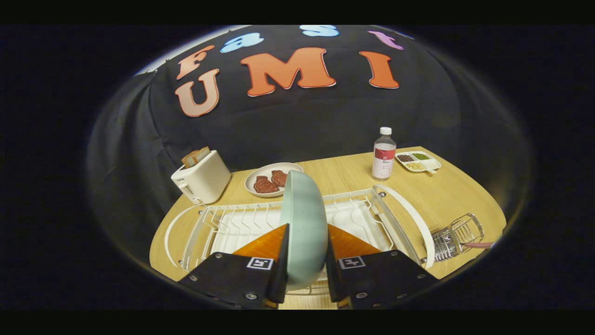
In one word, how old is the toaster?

Unknown

What depth does the camera see the pale green round plate at (x=304, y=223) at?

10.5 centimeters

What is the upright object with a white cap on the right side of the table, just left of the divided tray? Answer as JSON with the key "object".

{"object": "bottle"}

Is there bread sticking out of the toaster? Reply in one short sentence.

Yes, bread is sticking out of the top of the toaster.

